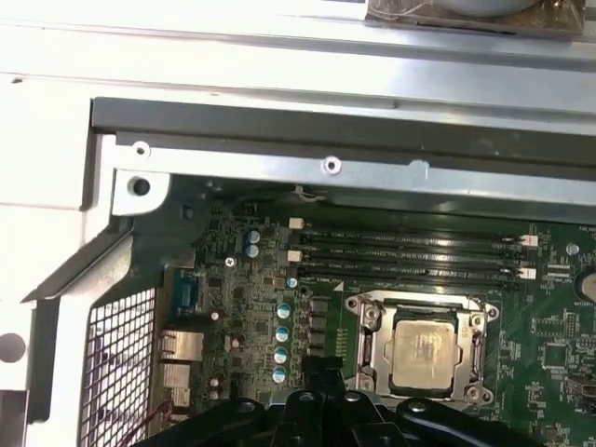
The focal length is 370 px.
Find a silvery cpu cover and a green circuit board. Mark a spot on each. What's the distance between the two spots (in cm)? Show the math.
Silvery cpu cover: at (421, 304), depth ≈ 24.2 cm
Green circuit board: at (549, 345), depth ≈ 24.5 cm
Gap in the image plane ≈ 9.3 cm
Depth gap = 24.5 - 24.2 = 0.3 cm
Total distance = √(gap in the image plane² + depth gap²) = √(9.3² + 0.3²) = 9.3 cm
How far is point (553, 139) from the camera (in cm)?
9.6
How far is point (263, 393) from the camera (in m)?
0.242
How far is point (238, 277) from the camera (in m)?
0.244
